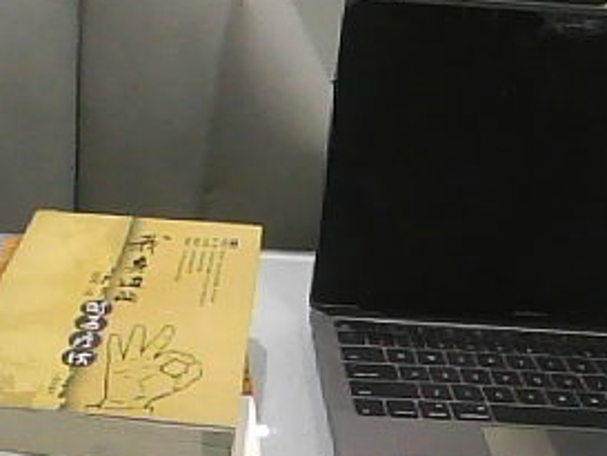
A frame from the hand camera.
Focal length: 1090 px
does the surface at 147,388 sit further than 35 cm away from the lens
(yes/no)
yes
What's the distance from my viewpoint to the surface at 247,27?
101.4 cm
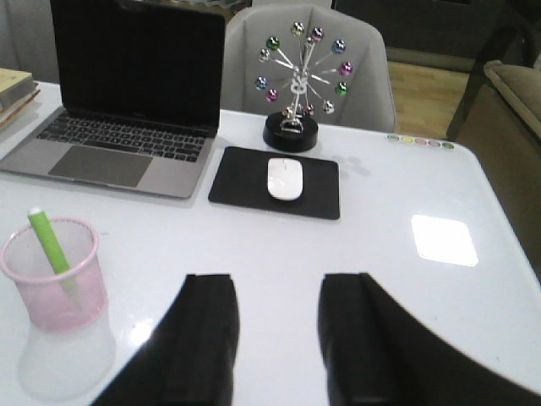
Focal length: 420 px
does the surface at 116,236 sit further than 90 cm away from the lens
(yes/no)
no
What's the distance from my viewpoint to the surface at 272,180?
66.6 cm
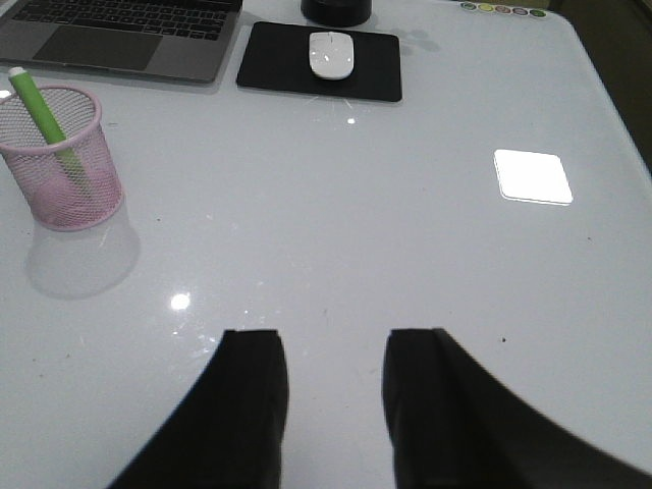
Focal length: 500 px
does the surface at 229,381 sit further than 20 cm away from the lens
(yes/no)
no
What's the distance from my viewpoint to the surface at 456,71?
67.8 cm
